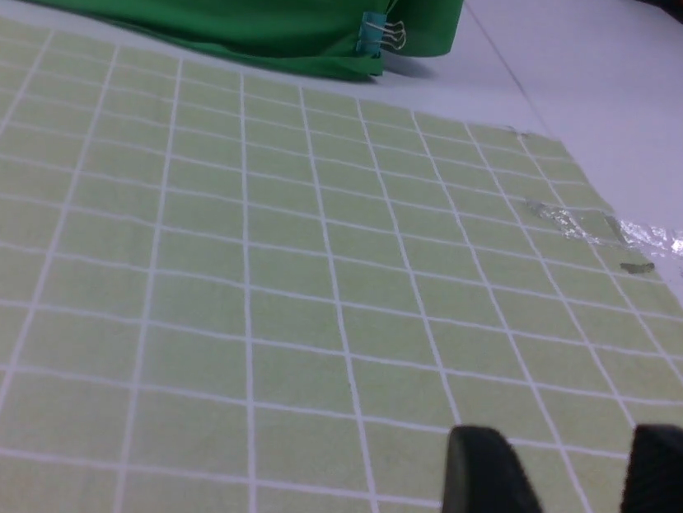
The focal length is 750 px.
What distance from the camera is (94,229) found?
1.242ft

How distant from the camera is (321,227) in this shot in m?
0.445

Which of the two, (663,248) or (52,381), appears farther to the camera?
(663,248)

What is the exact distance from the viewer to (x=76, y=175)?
413 millimetres

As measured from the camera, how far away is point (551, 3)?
115.9cm

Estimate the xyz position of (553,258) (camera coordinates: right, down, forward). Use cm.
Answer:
(13.7, 0.2, 49.7)

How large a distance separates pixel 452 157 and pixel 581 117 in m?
0.226

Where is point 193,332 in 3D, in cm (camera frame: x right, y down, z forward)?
(-6.8, 3.5, 33.9)

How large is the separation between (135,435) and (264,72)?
396 millimetres

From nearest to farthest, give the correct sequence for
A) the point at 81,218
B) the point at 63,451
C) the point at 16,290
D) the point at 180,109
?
the point at 63,451 < the point at 16,290 < the point at 81,218 < the point at 180,109

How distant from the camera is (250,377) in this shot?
327 millimetres

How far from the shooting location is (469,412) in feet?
1.152

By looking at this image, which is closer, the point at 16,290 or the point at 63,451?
the point at 63,451

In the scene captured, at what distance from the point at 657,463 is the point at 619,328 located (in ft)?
1.208

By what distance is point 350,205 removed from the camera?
475 mm

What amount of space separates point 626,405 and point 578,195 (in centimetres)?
23.6

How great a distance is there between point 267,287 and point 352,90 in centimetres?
30.1

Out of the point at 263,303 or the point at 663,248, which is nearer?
the point at 263,303

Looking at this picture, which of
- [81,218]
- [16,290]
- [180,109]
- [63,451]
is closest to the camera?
[63,451]

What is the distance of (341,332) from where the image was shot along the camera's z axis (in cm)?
36.9

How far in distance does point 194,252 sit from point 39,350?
4.19 inches

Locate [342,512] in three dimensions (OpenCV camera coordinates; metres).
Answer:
(0.000, 0.098, 0.284)

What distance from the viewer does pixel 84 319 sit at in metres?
0.325
